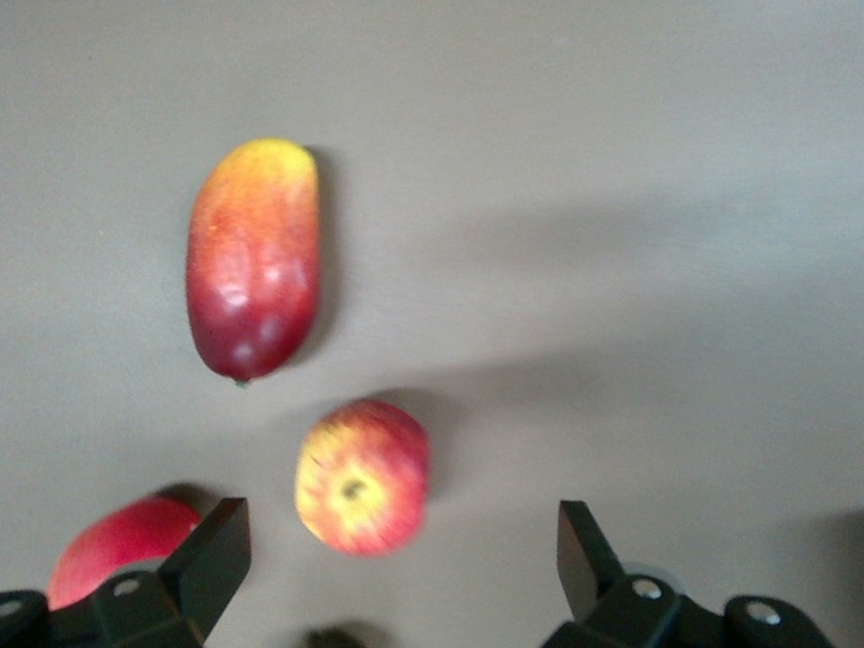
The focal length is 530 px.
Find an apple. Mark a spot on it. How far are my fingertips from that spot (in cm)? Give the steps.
Where the fingertips would meet: pixel (403, 527), depth ≈ 16.4 cm
Apple: pixel (362, 475), depth ≈ 23.9 cm
Forward = object depth - fingertip depth = 23.9 - 16.4 = 7.5 cm
Right of the fingertips ≈ -2.3 cm
Down from the fingertips ≈ 0.5 cm
Distance = sqrt(forward^2 + right^2 + down^2) = sqrt(7.5^2 + (-2.3)^2 + 0.5^2) = 7.9 cm
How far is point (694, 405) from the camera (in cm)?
29.2
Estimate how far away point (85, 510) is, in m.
0.312
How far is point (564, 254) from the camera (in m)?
0.286
